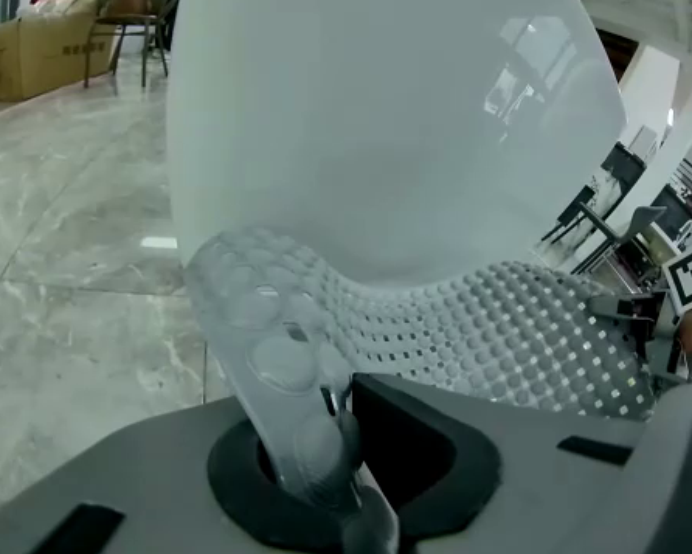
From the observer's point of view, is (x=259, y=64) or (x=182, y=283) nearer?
(x=259, y=64)

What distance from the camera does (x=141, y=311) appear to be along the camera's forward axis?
27.3cm

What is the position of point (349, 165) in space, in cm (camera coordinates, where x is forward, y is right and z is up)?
(24.1, 0.4, 12.3)

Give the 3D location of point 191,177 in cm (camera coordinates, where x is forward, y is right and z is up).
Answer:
(21.6, -17.0, 10.7)

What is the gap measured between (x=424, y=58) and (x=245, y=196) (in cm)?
23.3

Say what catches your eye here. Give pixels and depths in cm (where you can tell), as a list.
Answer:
- mat [514, 328]
- tub [377, 65]: 16.0 cm

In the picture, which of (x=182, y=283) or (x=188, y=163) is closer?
(x=188, y=163)

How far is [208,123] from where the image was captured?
0.17m

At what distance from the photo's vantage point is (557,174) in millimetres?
311

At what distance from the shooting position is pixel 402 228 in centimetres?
34.1

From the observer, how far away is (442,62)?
6.35 inches

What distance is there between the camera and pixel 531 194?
1.118ft

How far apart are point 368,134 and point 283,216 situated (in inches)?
5.47

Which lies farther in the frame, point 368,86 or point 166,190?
point 166,190

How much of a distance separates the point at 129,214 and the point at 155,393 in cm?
35.3

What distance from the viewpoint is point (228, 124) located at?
18.0cm

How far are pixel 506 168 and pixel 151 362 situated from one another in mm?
555

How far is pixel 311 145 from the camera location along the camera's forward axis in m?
0.21
